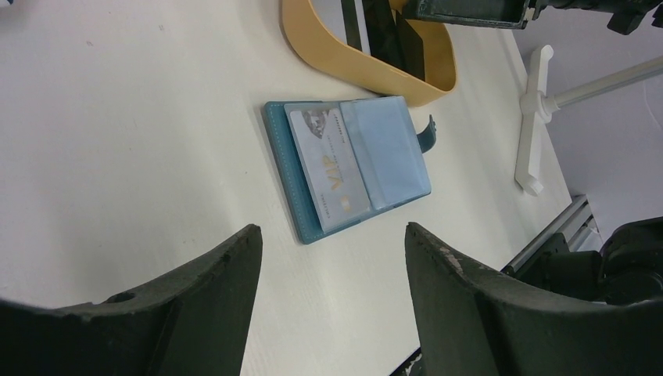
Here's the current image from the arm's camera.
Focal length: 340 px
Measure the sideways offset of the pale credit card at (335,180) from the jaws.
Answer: 0.1 cm to the right.
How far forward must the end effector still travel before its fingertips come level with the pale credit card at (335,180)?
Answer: Approx. 8.9 cm.
